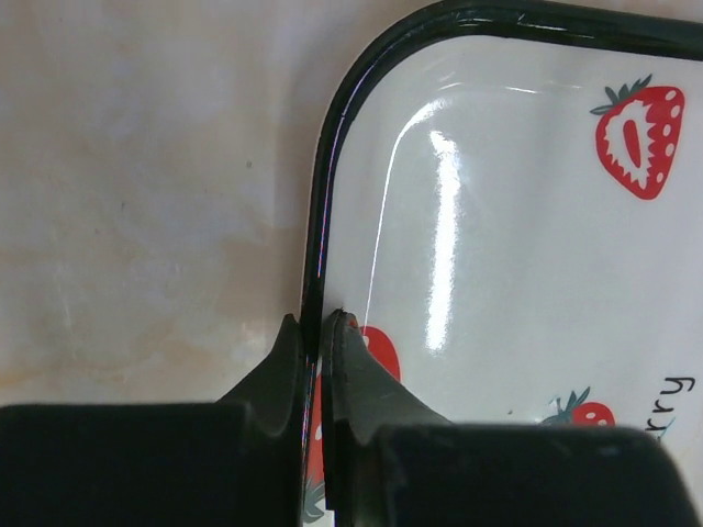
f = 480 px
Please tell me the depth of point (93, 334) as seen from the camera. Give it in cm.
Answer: 14.4 centimeters
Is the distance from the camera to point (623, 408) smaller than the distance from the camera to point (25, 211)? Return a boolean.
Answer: False
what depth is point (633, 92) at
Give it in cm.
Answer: 14.6 centimeters
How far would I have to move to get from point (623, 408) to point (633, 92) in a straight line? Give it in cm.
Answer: 12.4 centimeters
